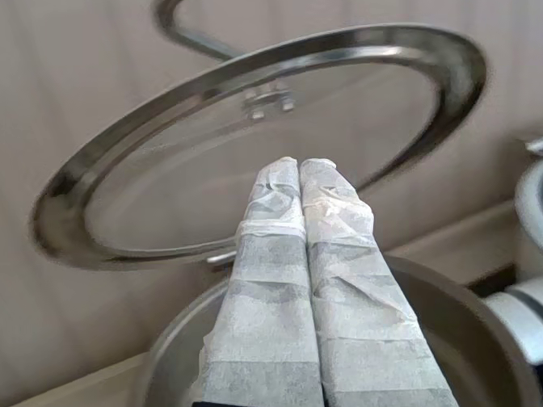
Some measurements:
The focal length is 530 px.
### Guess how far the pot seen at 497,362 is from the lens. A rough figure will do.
~18 in

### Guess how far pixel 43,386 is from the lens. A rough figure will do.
~23 in

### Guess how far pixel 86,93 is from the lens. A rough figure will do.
~18 in

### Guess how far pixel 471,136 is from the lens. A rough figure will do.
~26 in

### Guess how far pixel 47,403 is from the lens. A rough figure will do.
~22 in

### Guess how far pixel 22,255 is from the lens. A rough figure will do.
~20 in

